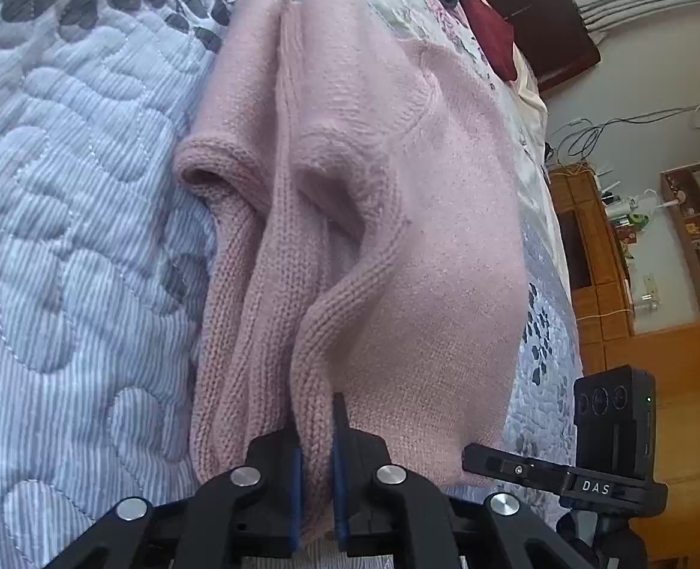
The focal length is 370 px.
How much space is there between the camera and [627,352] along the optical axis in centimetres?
146.2

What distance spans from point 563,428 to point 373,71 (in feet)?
2.214

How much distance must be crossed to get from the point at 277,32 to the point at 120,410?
0.169 meters

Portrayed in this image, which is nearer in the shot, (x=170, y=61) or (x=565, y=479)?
(x=170, y=61)

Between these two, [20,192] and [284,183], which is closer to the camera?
[20,192]

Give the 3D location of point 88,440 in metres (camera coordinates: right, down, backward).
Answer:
(-0.063, 0.037, -0.067)

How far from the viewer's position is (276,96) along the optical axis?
0.129 metres

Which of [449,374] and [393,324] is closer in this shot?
[393,324]

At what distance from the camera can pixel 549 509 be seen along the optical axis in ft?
1.399

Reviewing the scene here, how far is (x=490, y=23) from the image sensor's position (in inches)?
38.07

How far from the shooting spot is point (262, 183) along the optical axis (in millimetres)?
119

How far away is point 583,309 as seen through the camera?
1721 mm

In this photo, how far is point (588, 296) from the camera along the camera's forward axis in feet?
5.675

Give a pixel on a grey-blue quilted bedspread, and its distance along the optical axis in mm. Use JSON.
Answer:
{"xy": [11, 261], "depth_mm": 62}

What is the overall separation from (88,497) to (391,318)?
108 millimetres

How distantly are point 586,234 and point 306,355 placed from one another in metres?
2.318

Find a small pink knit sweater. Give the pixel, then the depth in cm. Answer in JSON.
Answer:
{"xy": [372, 236], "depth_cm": 10.6}

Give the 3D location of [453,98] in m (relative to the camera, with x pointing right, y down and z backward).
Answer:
(0.071, -0.124, -0.216)

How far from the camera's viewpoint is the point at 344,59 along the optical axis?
0.386 ft
